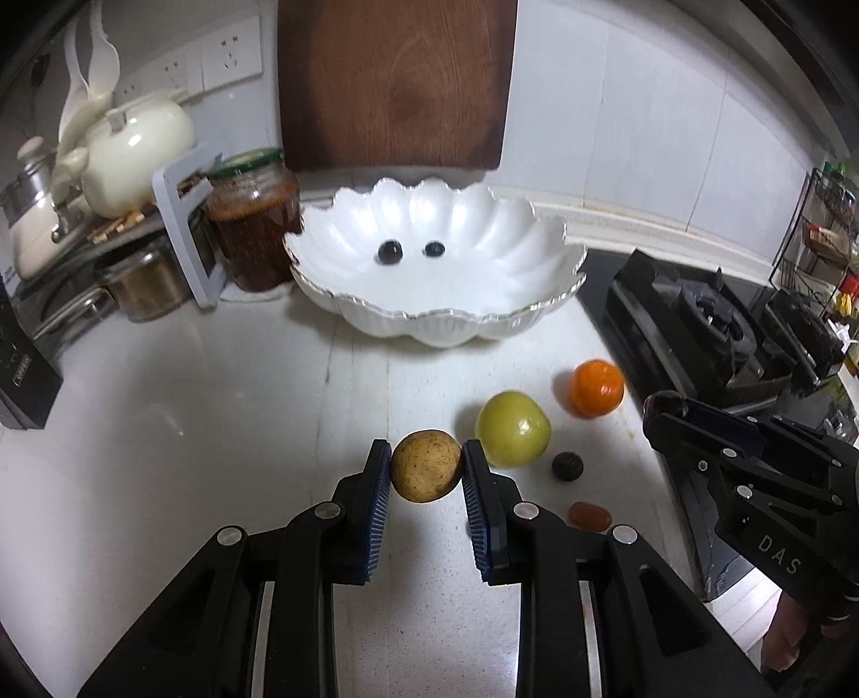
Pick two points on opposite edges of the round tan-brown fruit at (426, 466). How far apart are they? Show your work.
Physical size ≈ 2.6 cm
Edges: (426, 429), (426, 503)
Apparent size = 503 − 429 = 74 px
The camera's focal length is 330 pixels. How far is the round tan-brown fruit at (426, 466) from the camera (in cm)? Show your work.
Depth = focal length × physical size / apparent size = 330 × 2.6 / 74 = 11.6 cm
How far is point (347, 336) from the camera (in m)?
0.284
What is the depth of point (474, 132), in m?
0.316
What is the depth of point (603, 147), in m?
0.347
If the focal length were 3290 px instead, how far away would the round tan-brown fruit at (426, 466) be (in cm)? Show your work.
Depth = focal length × physical size / apparent size = 3290 × 2.6 / 74 = 115.6 cm
